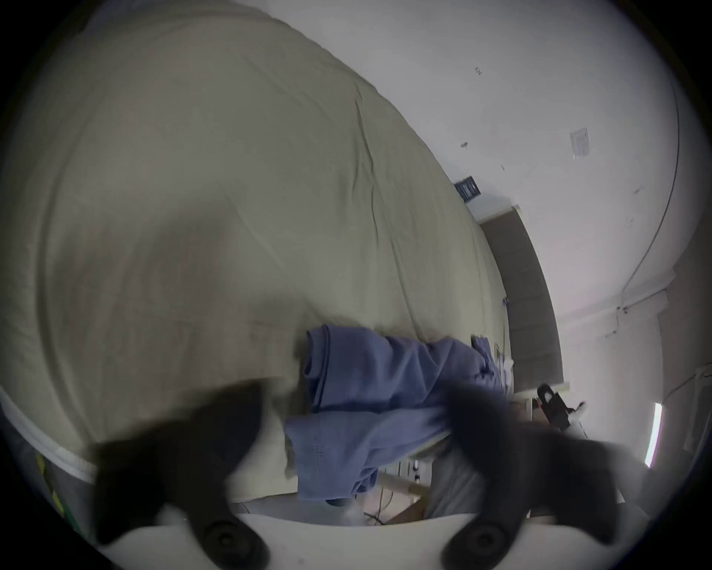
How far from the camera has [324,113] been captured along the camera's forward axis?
9.64 inches

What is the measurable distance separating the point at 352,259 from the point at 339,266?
20 mm

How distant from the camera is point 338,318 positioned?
17.1 centimetres

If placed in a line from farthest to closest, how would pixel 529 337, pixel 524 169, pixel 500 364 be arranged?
1. pixel 524 169
2. pixel 529 337
3. pixel 500 364

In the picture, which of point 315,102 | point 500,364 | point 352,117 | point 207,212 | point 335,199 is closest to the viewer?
point 207,212

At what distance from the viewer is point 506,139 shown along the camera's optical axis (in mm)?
803

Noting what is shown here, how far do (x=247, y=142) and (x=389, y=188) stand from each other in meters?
0.230

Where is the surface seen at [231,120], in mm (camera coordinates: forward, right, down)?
(133, -116, -154)

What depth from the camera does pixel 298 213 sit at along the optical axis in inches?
6.60

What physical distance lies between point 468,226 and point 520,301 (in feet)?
1.708

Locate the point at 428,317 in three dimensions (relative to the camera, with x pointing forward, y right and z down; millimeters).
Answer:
(290, 104, 46)

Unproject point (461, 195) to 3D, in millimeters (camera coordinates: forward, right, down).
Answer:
(1255, 725, -623)

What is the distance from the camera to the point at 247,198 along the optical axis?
135 millimetres

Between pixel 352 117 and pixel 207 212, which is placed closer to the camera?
pixel 207 212

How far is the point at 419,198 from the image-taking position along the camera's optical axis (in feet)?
1.346

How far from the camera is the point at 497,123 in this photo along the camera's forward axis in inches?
28.79

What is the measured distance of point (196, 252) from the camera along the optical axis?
101mm

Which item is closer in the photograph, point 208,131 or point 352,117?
point 208,131

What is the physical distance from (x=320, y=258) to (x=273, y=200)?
6.2 centimetres

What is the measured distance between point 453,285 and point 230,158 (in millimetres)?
432

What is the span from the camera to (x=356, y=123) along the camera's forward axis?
309 millimetres

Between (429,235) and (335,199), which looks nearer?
(335,199)

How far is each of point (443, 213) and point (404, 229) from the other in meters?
0.304
